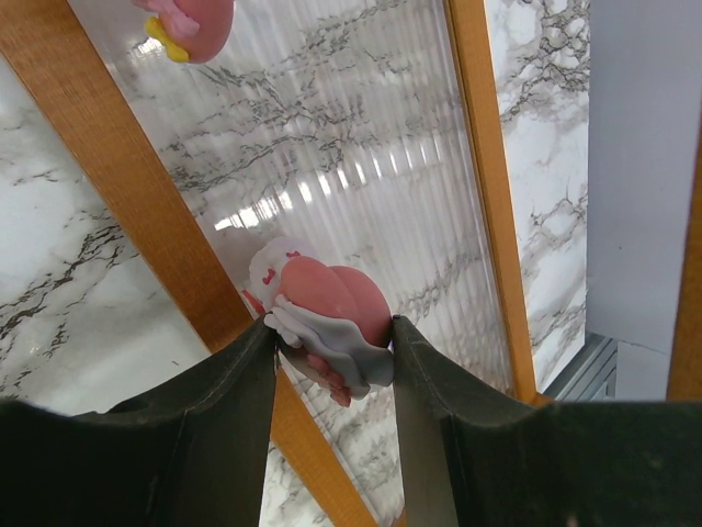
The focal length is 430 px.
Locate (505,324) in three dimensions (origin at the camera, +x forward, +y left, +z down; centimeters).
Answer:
(30.2, -10.7, 3.9)

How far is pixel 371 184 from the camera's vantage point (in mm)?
213

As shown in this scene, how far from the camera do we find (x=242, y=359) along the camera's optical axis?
0.326 feet

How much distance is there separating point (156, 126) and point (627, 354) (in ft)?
1.749

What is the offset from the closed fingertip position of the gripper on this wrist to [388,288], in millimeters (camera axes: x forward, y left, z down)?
(92, -26, -8)

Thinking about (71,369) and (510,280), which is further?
(510,280)

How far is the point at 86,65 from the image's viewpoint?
0.112 m

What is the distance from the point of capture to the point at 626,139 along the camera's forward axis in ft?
1.237

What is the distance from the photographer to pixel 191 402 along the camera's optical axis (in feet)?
0.244

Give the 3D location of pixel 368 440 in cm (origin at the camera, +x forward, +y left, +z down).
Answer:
(26.6, -0.9, 10.7)

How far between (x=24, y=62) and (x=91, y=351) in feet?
0.310

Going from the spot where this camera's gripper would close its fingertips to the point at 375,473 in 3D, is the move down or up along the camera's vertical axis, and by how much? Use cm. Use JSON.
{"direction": "down", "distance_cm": 11.6}

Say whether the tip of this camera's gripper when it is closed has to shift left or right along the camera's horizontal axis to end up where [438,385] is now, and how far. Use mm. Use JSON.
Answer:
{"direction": "right", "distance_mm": 23}

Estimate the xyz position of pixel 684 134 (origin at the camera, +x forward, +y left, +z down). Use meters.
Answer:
(0.345, -0.269, -0.109)

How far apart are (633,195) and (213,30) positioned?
42.1 cm

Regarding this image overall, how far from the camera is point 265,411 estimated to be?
11.4cm

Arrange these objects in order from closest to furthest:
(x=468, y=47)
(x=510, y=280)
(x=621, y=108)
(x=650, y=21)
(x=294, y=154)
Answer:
(x=294, y=154) → (x=468, y=47) → (x=510, y=280) → (x=650, y=21) → (x=621, y=108)

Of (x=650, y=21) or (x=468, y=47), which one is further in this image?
(x=650, y=21)

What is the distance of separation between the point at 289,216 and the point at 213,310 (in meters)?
0.056

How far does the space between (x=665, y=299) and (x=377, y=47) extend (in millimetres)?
401

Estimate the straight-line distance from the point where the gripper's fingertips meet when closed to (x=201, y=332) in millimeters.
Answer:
49

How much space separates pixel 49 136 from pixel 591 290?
50.1 cm

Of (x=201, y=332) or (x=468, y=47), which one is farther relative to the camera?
(x=468, y=47)

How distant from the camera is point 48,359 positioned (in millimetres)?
145

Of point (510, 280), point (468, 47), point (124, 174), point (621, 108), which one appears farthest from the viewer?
point (621, 108)

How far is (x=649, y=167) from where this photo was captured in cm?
37.5

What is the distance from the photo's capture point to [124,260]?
15.2 cm
